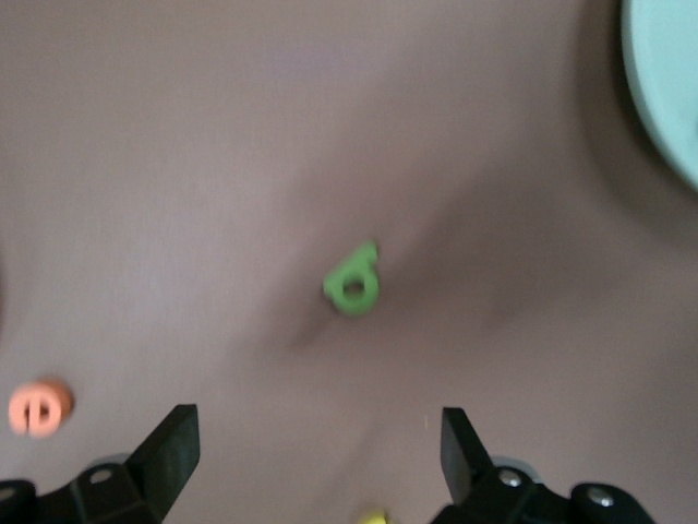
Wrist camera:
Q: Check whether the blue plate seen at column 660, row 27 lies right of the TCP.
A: Yes
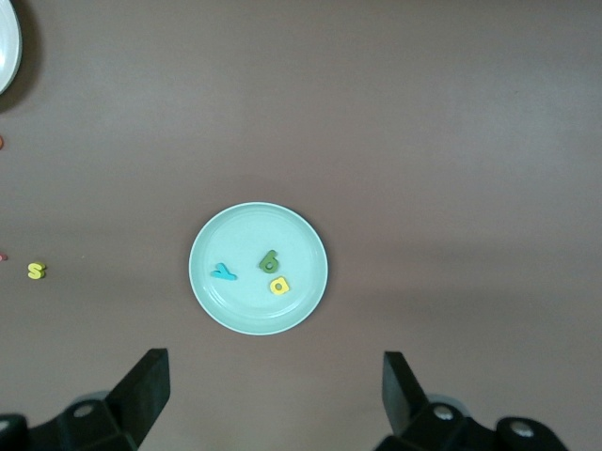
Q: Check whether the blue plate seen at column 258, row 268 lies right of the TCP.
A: No
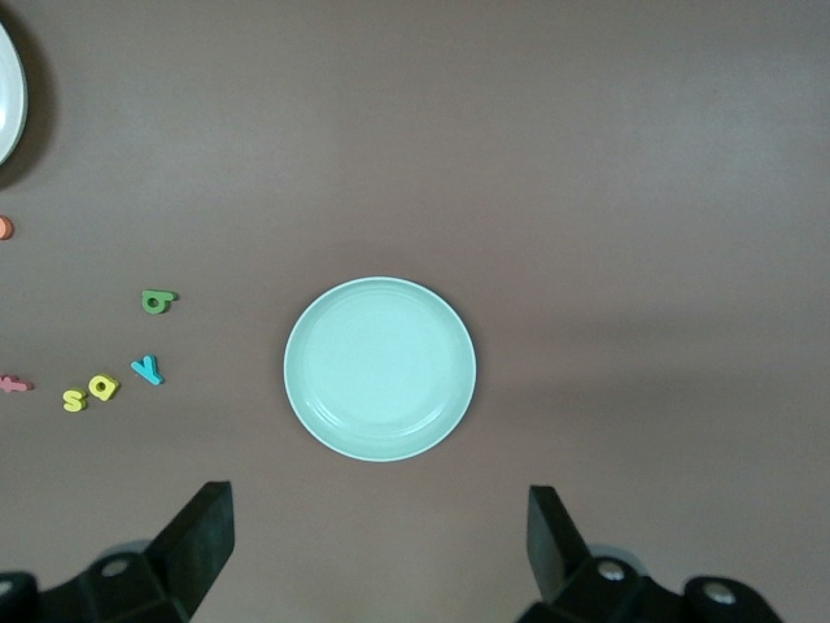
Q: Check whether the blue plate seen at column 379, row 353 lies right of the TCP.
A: No
